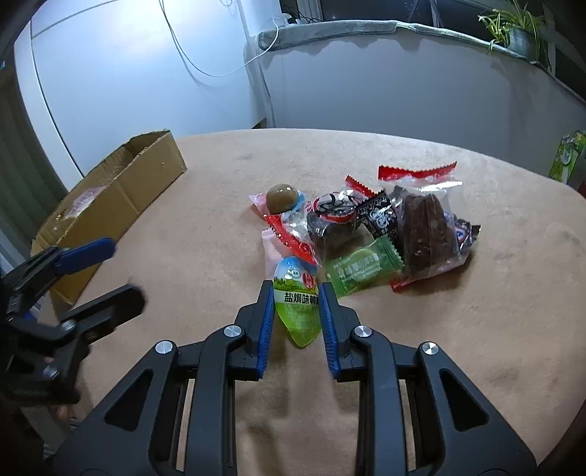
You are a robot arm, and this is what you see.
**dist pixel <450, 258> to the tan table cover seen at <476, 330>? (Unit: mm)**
51

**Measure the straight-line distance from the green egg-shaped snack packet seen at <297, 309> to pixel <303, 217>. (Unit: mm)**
78

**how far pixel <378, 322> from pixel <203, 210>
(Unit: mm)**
186

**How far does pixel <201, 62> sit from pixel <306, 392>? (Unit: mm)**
655

